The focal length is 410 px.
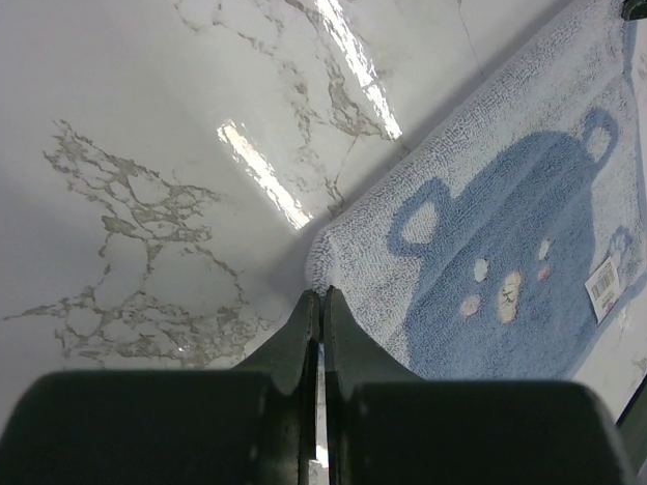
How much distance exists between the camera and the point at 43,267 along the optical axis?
0.115 meters

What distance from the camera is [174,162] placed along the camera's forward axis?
0.127 m

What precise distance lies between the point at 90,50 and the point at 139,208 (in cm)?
4.5

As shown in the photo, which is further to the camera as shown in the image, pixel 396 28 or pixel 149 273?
pixel 396 28

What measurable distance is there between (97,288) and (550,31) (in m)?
0.227

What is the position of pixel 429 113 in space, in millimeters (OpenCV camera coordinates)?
(46, -56, 177)

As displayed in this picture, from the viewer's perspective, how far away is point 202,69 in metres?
0.125

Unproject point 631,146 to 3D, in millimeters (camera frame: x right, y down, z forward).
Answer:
(203, -63, 264)

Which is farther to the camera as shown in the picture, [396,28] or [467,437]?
[396,28]

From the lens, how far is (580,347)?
290mm

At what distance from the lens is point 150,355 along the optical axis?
13.7cm

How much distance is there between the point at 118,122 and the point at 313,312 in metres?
0.078

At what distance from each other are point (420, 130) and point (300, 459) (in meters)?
0.148

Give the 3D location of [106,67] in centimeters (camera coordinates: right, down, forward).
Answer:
(-6.0, -4.8, 11.2)

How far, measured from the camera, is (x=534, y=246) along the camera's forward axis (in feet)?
0.753

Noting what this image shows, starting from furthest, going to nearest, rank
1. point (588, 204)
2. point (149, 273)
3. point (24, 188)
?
point (588, 204)
point (149, 273)
point (24, 188)

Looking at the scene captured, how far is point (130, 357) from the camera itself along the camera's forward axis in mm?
133

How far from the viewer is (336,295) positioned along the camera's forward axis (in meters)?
0.129

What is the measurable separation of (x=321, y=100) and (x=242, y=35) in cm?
3.5

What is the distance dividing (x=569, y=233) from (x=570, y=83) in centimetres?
8.9

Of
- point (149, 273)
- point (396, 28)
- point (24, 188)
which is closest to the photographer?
point (24, 188)

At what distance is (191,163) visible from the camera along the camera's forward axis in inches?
5.09

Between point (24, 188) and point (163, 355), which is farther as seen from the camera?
point (163, 355)
